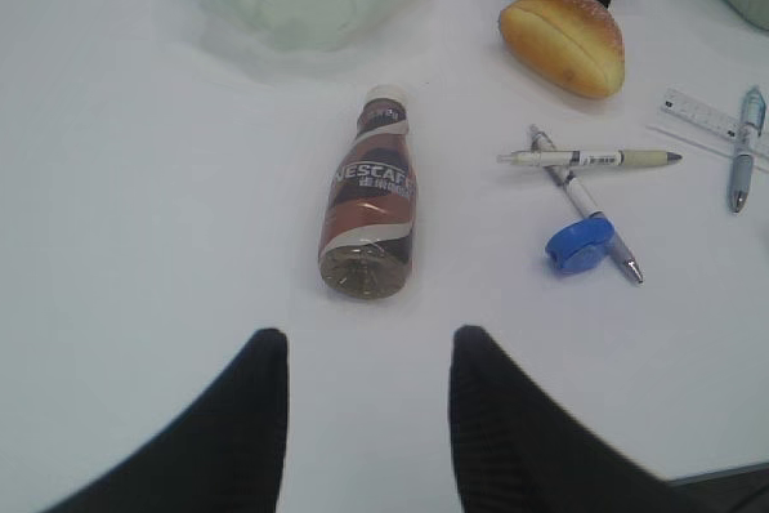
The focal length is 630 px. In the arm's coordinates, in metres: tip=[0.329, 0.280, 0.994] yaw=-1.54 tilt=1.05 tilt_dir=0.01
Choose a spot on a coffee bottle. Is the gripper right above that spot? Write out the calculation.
Coffee bottle: at (369, 196)
Where the gripper would land: below the image
Gap right in the image: about 0.011 m
Gap up in the image: about 0.196 m
Image right, in the arm's axes = (cos(yaw), sin(yaw)) = (cos(-1.54), sin(-1.54)) = (0.031, -1.000)
Image up, in the arm's axes = (-sin(yaw), cos(yaw)) = (1.000, 0.031)
Move = gap right * image right + gap up * image up = 0.011 * (0.031, -1.000) + 0.196 * (1.000, 0.031) = (0.196, -0.005) m
Target = tip + move = (0.329, 0.280) + (0.196, -0.005) = (0.525, 0.275) m
Length of the move = sqrt(0.196^2 + (-0.005)^2) = 0.196 m
Lined up (within 0.02 m)? 0.196 >= 0.02, so no
